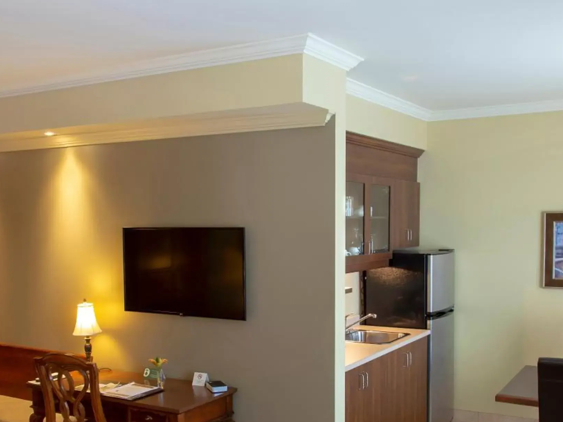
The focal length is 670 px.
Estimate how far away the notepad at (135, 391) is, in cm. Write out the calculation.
Opposite edges: (101, 390), (162, 390)
Real size ≈ 34.5 cm
Size in the image = 162 - 101 = 61 px
Distance from the camera = focal length · real size / size in the image = 670 · 34.5 / 61 = 378.9 cm
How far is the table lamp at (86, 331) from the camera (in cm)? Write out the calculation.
Opposite edges: (93, 304), (85, 355)
Real size ≈ 32.9 cm
Size in the image = √((93 - 85)² + (355 - 304)²) = 52 px
Distance from the camera = focal length · real size / size in the image = 670 · 32.9 / 52 = 423.9 cm
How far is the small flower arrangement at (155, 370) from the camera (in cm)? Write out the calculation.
Opposite edges: (158, 356), (151, 385)
Real size ≈ 17.5 cm
Size in the image = √((158 - 151)² + (385 - 356)²) = 30 px
Distance from the camera = focal length · real size / size in the image = 670 · 17.5 / 30 = 390.8 cm
